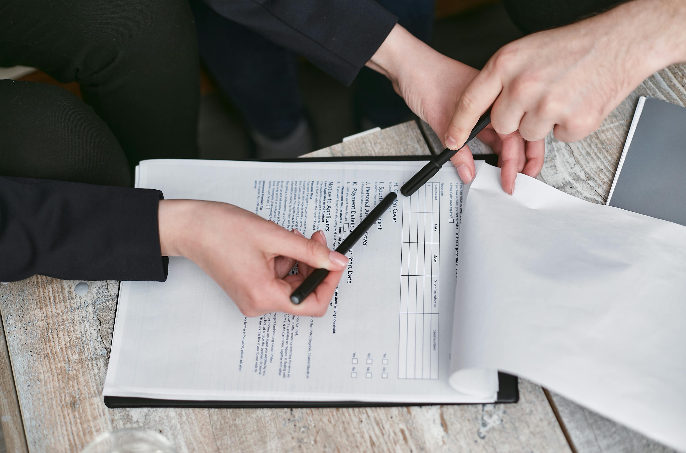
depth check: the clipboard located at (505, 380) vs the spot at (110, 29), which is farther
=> spot at (110, 29)
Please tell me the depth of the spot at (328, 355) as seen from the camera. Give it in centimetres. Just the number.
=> 39.8
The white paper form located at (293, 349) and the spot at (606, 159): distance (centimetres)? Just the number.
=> 31.6
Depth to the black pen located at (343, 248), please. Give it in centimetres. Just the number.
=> 41.8
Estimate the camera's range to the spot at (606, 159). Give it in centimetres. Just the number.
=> 45.9
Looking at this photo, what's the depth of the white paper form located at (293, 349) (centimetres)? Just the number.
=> 40.2
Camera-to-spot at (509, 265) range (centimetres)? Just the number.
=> 39.4
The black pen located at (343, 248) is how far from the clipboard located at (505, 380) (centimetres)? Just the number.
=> 15.7
